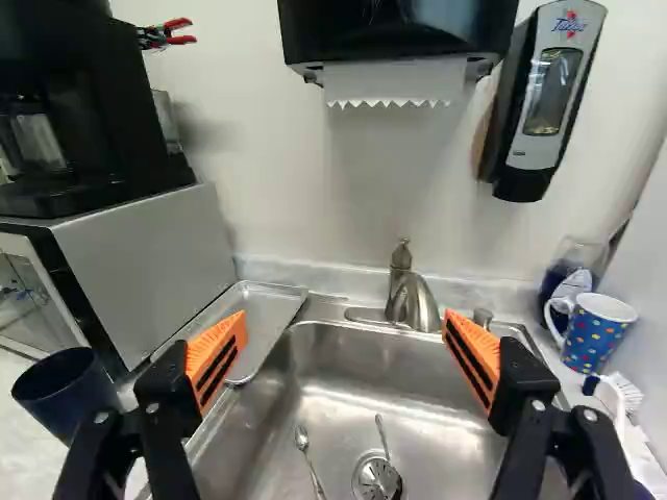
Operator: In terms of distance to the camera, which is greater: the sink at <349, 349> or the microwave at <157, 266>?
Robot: the sink
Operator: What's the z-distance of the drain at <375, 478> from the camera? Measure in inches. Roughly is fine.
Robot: around 20 in
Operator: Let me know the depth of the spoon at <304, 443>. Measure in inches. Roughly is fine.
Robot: around 21 in
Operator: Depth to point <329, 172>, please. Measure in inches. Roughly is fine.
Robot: around 23 in
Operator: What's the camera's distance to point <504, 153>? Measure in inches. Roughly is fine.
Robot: around 17 in
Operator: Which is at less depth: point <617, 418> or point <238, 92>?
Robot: point <617, 418>
